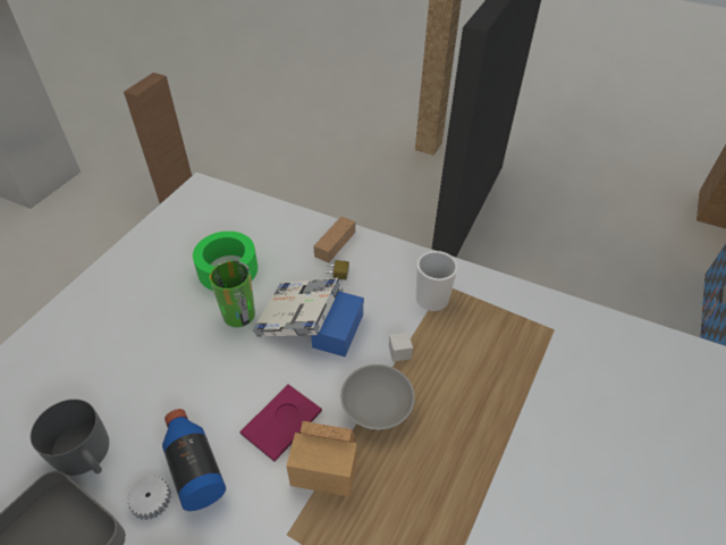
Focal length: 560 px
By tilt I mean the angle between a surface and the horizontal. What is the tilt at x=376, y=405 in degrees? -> 0
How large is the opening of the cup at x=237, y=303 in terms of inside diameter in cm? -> 5.9
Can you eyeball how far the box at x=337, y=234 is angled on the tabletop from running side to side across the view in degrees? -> 60
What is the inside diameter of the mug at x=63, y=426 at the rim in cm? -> 8.1
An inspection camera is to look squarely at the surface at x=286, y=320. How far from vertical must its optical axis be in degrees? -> 25
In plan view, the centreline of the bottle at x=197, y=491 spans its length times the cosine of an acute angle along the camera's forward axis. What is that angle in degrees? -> 30
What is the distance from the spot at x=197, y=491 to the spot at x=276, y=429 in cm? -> 14.4
